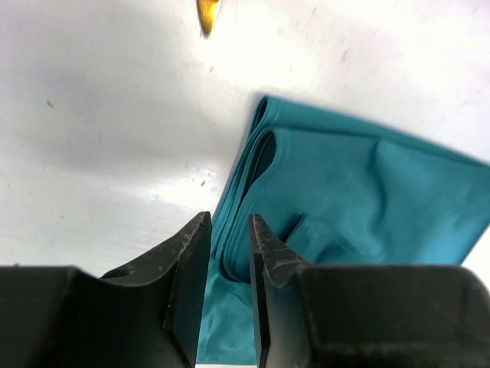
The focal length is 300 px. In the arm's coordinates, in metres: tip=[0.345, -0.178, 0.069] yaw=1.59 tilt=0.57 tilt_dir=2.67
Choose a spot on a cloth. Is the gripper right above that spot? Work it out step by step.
Cloth: at (349, 189)
Spot straight below the gripper: (208, 183)
Gap right in the image ≈ 0.106 m
Gap up in the image ≈ -0.016 m
Image right, in the arm's axes = (cos(yaw), sin(yaw)) = (cos(1.59), sin(1.59)) = (-0.019, 1.000)
Image up, in the arm's axes = (-sin(yaw), cos(yaw)) = (-1.000, -0.019)
Move = gap right × image right + gap up × image up = 0.106 × (-0.019, 1.000) + (-0.016) × (-1.000, -0.019) = (0.014, 0.106) m
Target = tip + move = (0.345, -0.178) + (0.014, 0.106) = (0.359, -0.072) m
Distance to move = √(0.014² + 0.106²) = 0.107 m
Lined up (within 0.02 m)? 0.107 ≥ 0.02, so no
